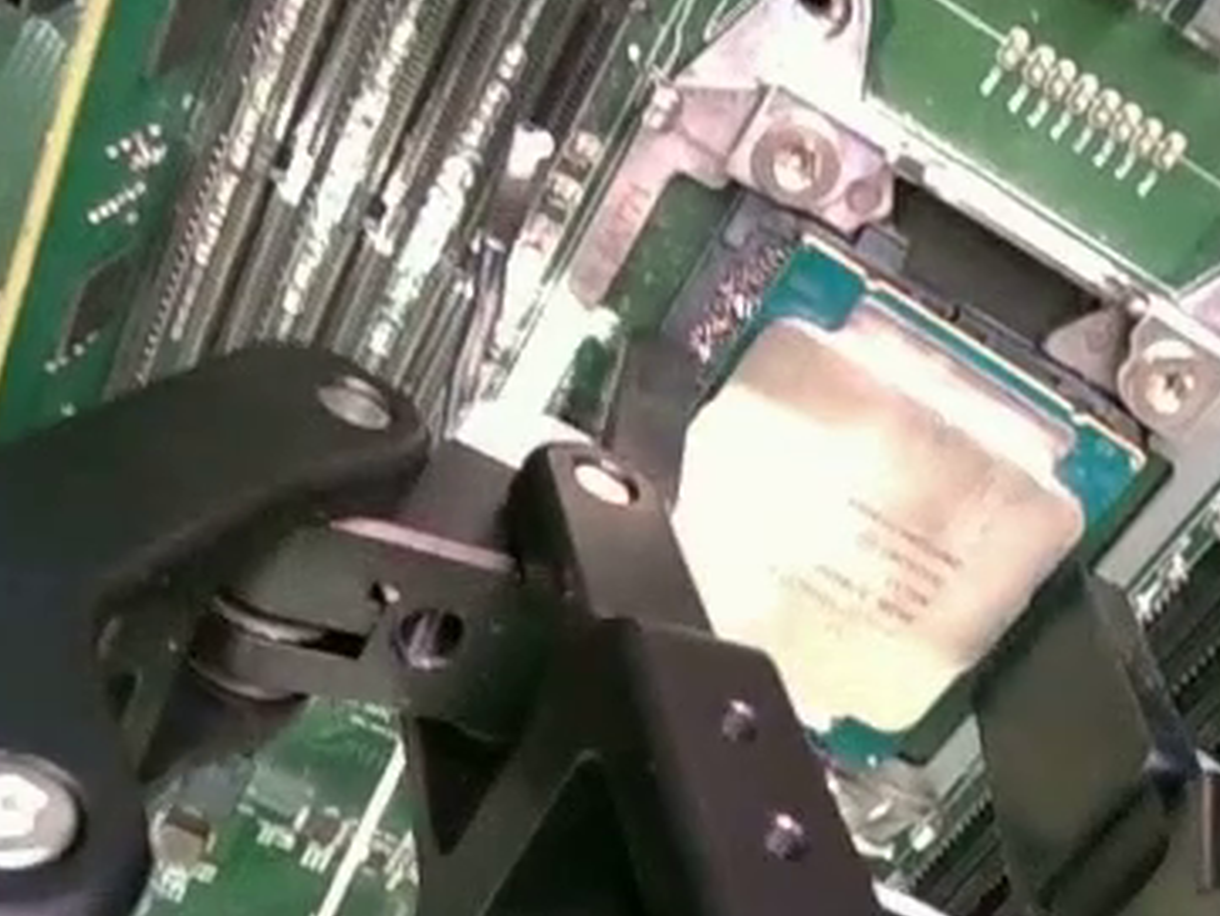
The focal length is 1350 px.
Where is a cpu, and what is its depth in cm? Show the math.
Location: (873, 522)
Edge pixels: (704, 406), (1015, 621)
Size in pixels = √((1015 - 704)² + (621 - 406)²) = 378 px
Actual size ≈ 4.4 cm
Depth = focal length · actual size / size in pixels = 1350 · 4.4 / 378 = 15.7 cm
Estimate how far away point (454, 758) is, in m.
0.113
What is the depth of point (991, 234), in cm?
14.0
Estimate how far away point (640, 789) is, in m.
0.080
